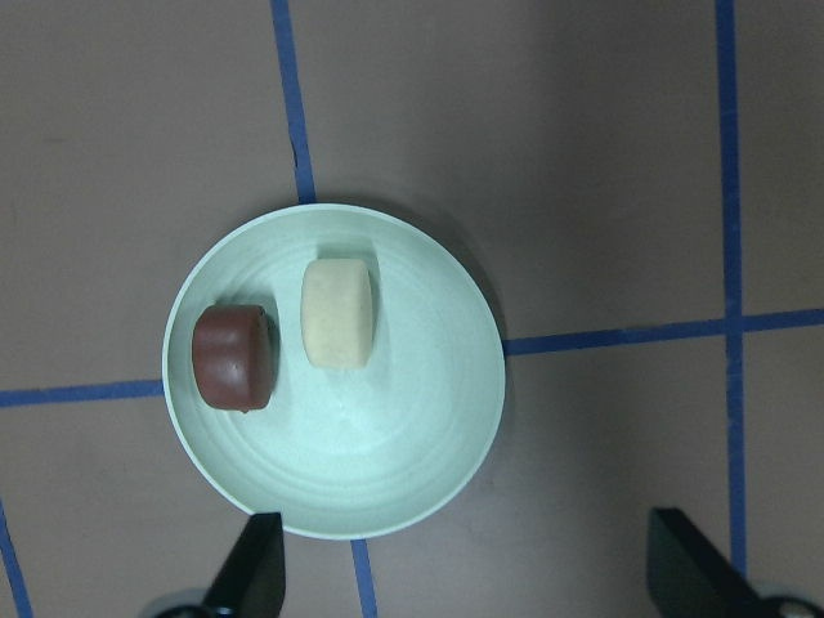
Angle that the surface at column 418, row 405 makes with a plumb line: 89°
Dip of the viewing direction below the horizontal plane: 79°
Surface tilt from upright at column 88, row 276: 90°
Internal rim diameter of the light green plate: 19.3 centimetres
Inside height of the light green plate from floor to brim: 2.3 centimetres
